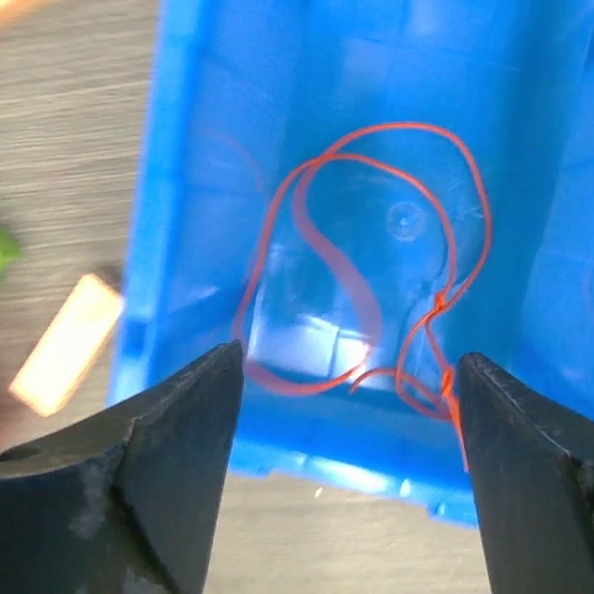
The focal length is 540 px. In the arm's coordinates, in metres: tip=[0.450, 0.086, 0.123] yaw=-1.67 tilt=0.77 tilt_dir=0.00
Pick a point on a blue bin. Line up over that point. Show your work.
Blue bin: at (585, 89)
Going straight down, the gripper lands at: (372, 307)
Gap right in the image: about 0.090 m
Gap up in the image: about 0.096 m
Image right, in the arm's axes = (cos(yaw), sin(yaw)) = (cos(-1.67), sin(-1.67)) = (-0.099, -0.995)
Image up, in the arm's axes = (-sin(yaw), cos(yaw)) = (0.995, -0.099)
Move = gap right * image right + gap up * image up = 0.090 * (-0.099, -0.995) + 0.096 * (0.995, -0.099) = (0.087, -0.099) m
New position = tip + move = (0.450, 0.086) + (0.087, -0.099) = (0.537, -0.013) m
Length of the move = sqrt(0.087^2 + (-0.099)^2) = 0.132 m
Lined up to begin with (within 0.02 m)? 0.132 >= 0.02, so no
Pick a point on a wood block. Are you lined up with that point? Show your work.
Wood block: at (43, 386)
Going straight down, the gripper lands at: (372, 307)
Gap right in the image: about -0.165 m
Gap up in the image: about -0.042 m
Image right, in the arm's axes = (cos(yaw), sin(yaw)) = (cos(-1.67), sin(-1.67)) = (-0.099, -0.995)
Image up, in the arm's axes = (-sin(yaw), cos(yaw)) = (0.995, -0.099)
Move = gap right * image right + gap up * image up = -0.165 * (-0.099, -0.995) + (-0.042) * (0.995, -0.099) = (-0.025, 0.168) m
New position = tip + move = (0.450, 0.086) + (-0.025, 0.168) = (0.425, 0.254) m
Length of the move = sqrt((-0.025)^2 + 0.168^2) = 0.170 m
Lined up (within 0.02 m)? 0.170 >= 0.02, so no
